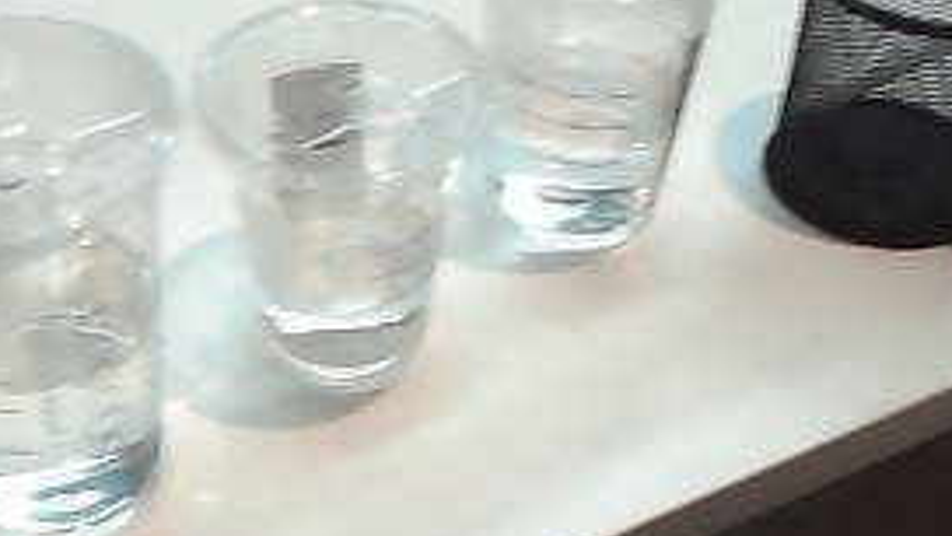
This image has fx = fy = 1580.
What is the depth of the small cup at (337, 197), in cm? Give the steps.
Real size ≈ 12.8 cm
Edge pixels: (337, 1), (337, 387)
Apparent size = 387 - 1 = 386 px
Depth = focal length · real size / apparent size = 1580 · 12.8 / 386 = 52.4 cm
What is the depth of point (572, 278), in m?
0.578
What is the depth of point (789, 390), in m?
0.536
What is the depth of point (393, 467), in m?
0.516
